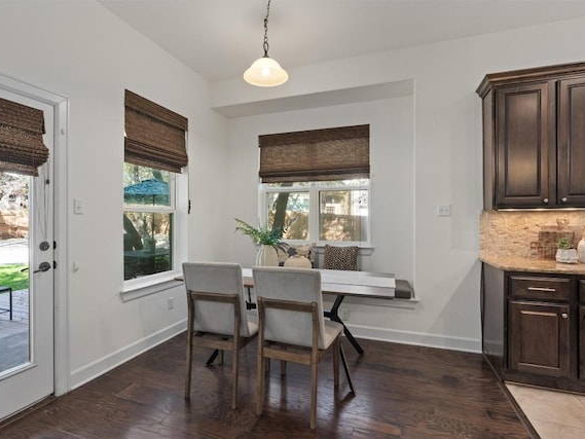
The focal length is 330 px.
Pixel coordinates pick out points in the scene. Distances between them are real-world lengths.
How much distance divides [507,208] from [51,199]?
11.6ft

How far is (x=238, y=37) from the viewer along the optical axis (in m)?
3.07

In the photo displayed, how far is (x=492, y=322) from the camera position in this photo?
9.14 feet

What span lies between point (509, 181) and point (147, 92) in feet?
10.9

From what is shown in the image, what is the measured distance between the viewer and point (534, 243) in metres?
3.00

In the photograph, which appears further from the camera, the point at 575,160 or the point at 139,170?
the point at 139,170

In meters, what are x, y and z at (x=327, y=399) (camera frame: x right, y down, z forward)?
(0.24, 1.25, 2.28)

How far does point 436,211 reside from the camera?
3227 millimetres

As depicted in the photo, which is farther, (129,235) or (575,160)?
(129,235)

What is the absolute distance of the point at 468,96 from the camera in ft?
10.3

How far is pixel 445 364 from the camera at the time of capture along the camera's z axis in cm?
286

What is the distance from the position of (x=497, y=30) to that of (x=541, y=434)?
125 inches

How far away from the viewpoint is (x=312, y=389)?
1992 millimetres

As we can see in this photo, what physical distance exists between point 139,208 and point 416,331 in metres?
3.00

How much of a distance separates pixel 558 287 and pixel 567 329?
299mm

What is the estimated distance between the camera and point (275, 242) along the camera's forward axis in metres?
2.86

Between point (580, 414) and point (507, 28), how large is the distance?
121 inches

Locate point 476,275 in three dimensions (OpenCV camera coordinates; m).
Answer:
(1.74, 0.53, 3.14)

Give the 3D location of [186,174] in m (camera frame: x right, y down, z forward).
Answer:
(-1.20, -0.51, 3.67)

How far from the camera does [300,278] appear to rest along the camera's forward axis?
1939 millimetres

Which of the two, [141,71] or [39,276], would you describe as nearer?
[39,276]
